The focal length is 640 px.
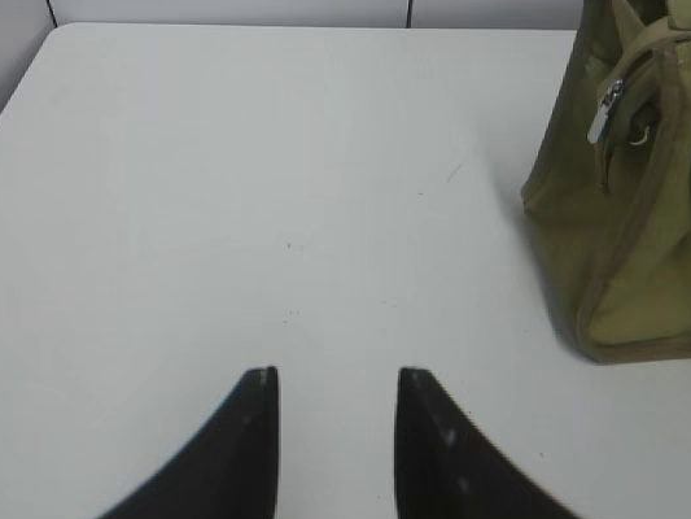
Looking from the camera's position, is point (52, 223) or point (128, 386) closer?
point (128, 386)

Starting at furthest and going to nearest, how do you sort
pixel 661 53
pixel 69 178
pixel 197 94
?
pixel 197 94
pixel 69 178
pixel 661 53

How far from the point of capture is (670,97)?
12.59 inches

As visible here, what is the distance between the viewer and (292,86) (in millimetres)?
614

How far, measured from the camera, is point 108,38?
66.5 cm

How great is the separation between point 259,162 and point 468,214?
178 mm

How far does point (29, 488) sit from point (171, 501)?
1.068 feet

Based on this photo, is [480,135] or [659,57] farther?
[480,135]

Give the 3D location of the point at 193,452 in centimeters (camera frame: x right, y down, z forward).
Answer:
(-2.1, 2.6, 8.7)

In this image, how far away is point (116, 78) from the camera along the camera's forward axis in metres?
0.614

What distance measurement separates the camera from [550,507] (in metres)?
0.077

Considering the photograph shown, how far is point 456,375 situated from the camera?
40.3cm

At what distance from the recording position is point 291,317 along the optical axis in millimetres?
429

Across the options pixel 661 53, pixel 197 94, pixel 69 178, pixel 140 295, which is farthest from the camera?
pixel 197 94

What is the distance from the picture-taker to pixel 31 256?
45.8 centimetres

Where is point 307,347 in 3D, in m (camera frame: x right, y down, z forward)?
(-0.024, 0.057, 0.414)

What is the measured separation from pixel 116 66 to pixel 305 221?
29.1cm

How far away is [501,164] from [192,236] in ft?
0.863

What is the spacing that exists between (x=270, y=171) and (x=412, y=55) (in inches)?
9.09

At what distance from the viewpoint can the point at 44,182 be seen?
0.511m

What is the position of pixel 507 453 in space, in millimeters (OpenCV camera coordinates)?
(92, 110, 371)

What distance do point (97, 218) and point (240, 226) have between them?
0.110 m

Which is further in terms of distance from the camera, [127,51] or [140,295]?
[127,51]
